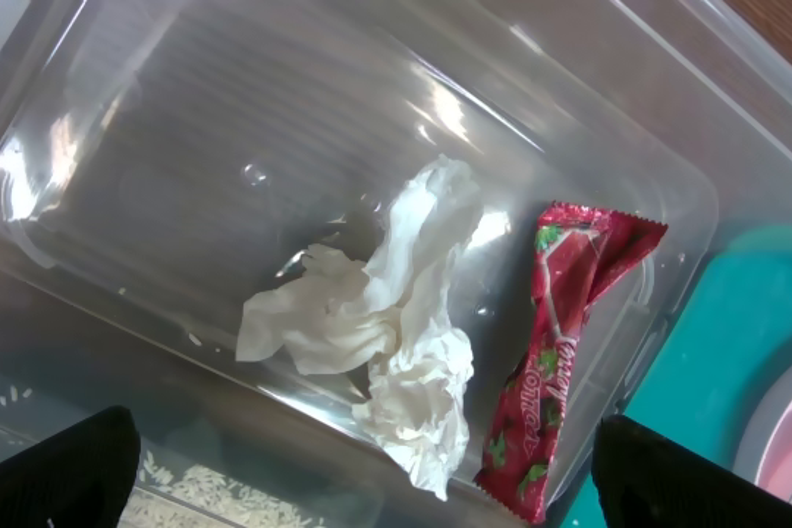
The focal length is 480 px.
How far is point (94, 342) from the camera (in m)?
0.202
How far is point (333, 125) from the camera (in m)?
0.211
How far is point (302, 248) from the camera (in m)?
0.215
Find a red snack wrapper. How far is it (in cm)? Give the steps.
Location: (593, 241)
Edge pixels: (488, 493), (608, 209)
Size in pixels = sqrt((608 - 488)^2 + (493 - 209)^2) = 308 px
Actual size: about 13.6 cm
Distance from the camera = focal length * actual size / size in pixels = 480 * 13.6 / 308 = 21.2 cm
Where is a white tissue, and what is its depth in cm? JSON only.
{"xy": [358, 314], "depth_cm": 16.7}
